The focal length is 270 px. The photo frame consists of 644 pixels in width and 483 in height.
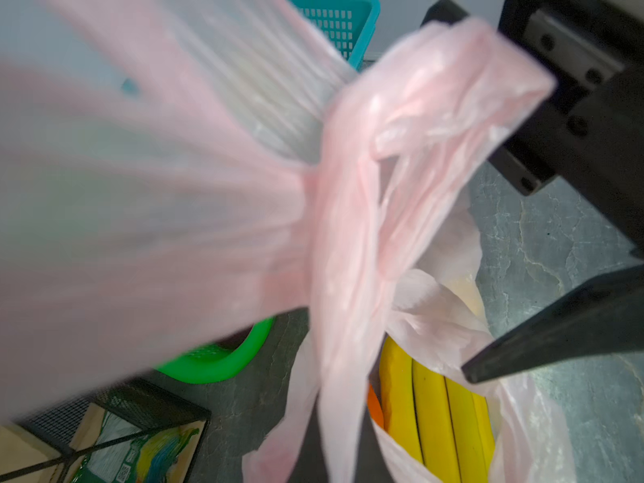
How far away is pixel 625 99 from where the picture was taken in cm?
7.1

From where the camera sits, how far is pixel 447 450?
25.1cm

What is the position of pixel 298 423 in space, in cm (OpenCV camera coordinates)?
(-0.8, 5.9, 9.6)

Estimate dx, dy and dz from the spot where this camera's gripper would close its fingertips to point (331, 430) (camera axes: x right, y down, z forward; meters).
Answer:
(-0.001, -0.004, -0.024)

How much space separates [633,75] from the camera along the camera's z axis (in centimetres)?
7.1

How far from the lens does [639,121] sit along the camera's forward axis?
6.9cm

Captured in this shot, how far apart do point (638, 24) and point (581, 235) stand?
0.334 meters

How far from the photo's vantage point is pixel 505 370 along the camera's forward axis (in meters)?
0.090

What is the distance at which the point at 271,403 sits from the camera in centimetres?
32.0

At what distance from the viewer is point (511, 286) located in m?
0.309

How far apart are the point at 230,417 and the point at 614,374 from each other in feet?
1.349

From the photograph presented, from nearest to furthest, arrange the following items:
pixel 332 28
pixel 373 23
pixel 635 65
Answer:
pixel 635 65
pixel 373 23
pixel 332 28

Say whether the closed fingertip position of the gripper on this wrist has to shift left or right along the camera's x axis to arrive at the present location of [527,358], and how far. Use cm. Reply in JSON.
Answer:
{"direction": "right", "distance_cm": 6.4}

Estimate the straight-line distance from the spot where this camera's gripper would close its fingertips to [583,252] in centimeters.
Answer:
37.3

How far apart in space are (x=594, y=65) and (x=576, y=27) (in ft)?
0.043

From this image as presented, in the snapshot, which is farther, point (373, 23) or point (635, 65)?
point (373, 23)

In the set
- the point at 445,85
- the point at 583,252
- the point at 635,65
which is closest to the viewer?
the point at 445,85

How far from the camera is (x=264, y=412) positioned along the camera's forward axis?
0.318 metres

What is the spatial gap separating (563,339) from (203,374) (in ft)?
0.861

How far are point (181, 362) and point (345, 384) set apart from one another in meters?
0.243

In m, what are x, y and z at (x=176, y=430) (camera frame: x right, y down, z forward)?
(-0.147, 0.180, 0.285)

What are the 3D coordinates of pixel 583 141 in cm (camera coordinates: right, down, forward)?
(8.5, -3.0, 8.4)

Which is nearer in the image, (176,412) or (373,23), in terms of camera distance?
(176,412)

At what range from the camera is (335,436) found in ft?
0.227

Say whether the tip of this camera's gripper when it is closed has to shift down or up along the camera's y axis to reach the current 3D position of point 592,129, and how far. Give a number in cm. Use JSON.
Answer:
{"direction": "up", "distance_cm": 8.2}

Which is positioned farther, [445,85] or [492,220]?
[492,220]

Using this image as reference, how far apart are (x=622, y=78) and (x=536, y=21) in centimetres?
3.6
